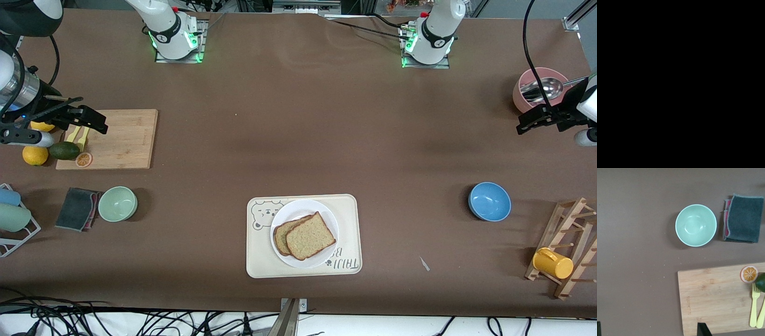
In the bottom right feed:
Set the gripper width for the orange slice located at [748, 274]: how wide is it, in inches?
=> 2.2
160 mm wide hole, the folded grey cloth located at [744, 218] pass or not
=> yep
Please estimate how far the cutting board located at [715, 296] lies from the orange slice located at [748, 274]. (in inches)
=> 5.1
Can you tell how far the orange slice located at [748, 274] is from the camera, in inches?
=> 20.9
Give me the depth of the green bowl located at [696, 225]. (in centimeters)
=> 50.8
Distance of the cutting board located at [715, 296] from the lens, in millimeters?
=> 548
